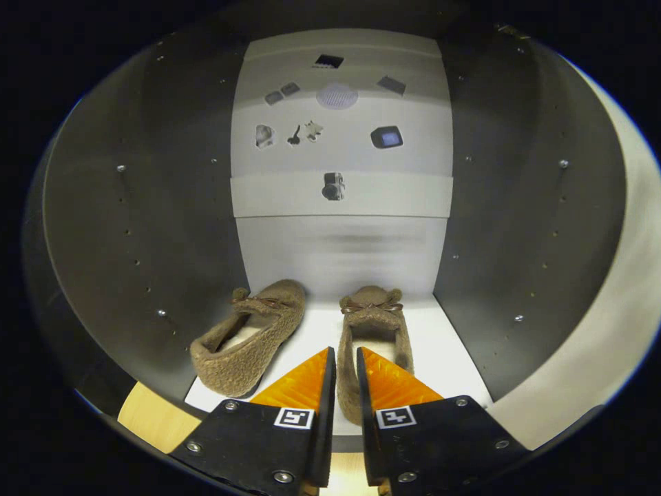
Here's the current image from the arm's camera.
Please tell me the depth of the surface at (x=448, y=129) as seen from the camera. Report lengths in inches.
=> approximately 10.3 inches
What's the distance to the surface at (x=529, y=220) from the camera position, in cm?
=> approximately 14.1 centimeters
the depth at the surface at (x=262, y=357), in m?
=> approximately 0.194 meters
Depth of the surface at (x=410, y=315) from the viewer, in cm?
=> approximately 31.8 centimeters
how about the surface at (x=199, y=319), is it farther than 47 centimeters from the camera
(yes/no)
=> no
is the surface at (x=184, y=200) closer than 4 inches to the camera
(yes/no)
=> no
